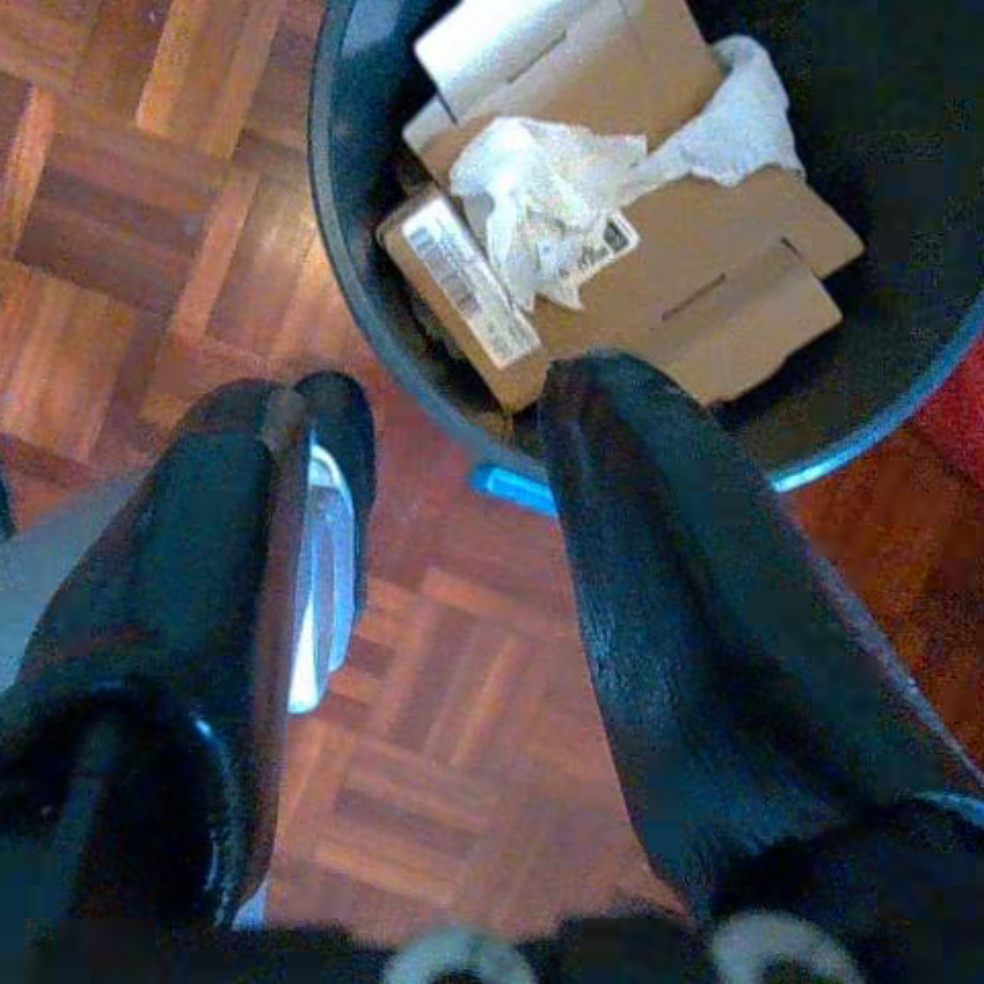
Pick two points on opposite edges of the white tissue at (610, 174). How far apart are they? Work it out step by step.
Actual span ~ 18.6 cm
Edges: (484, 243), (780, 83)
Span in pixels = sqrt((780 - 484)**2 + (243 - 83)**2) = 336 px
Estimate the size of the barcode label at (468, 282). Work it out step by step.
Actual span ~ 10.2 cm
Edges: (421, 211), (519, 358)
Span in pixels = sqrt((519 - 421)**2 + (358 - 211)**2) = 177 px
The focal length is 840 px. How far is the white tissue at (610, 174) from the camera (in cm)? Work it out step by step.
Distance from the camera = focal length * actual span / span in pixels = 840 * 18.6 / 336 = 46.5 cm
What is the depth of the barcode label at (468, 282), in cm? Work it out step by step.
Distance from the camera = focal length * actual span / span in pixels = 840 * 10.2 / 177 = 48.4 cm
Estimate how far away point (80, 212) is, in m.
0.629
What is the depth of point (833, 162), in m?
0.466
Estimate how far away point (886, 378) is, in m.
0.394
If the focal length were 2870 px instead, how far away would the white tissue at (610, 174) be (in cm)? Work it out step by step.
Distance from the camera = focal length * actual span / span in pixels = 2870 * 18.6 / 336 = 158.9 cm
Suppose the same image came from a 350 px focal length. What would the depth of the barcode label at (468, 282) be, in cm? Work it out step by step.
Distance from the camera = focal length * actual span / span in pixels = 350 * 10.2 / 177 = 20.2 cm
